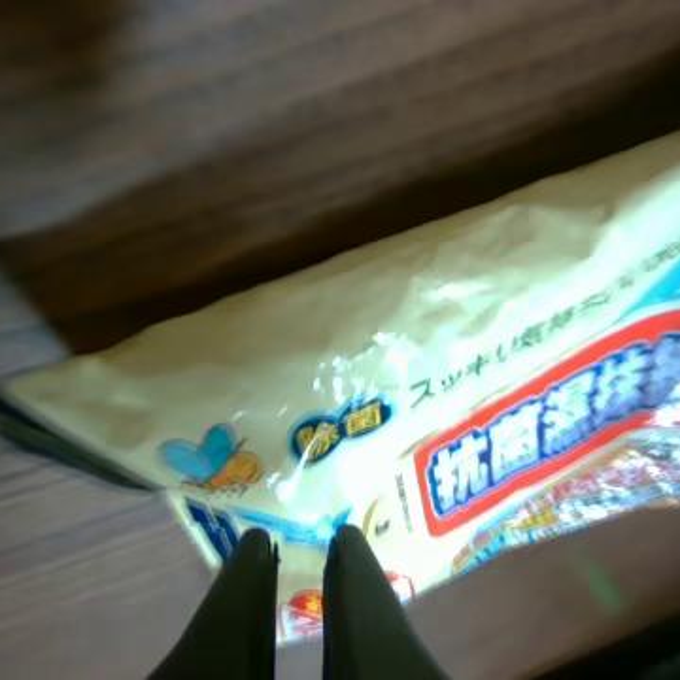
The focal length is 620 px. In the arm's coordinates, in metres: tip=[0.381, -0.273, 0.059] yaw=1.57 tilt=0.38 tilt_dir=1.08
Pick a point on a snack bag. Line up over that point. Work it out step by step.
Snack bag: at (533, 371)
Going straight down, the gripper lands at: (238, 443)
Error right in the picture ≈ 0.067 m
Error up in the picture ≈ -0.001 m
Picture right, in the arm's axes = (cos(yaw), sin(yaw)) = (cos(1.57), sin(1.57)) = (0.001, 1.000)
Picture up, in the arm's axes = (-sin(yaw), cos(yaw)) = (-1.000, 0.001)
Move = error right × picture right + error up × picture up = 0.067 × (0.001, 1.000) + (-0.001) × (-1.000, 0.001) = (0.001, 0.067) m
New position = tip + move = (0.381, -0.273) + (0.001, 0.067) = (0.382, -0.206) m
Length of the move = √(0.001² + 0.067²) = 0.067 m
Lined up before moving (within 0.02 m)? 0.067 ≥ 0.02, so no
